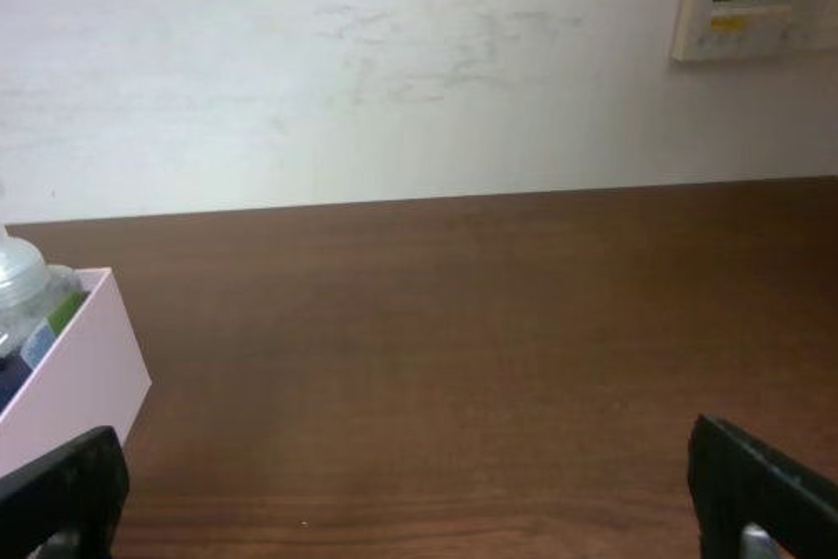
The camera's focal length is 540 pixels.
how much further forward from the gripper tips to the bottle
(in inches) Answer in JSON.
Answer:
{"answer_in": 6.2}
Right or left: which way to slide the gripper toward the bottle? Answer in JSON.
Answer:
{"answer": "left"}
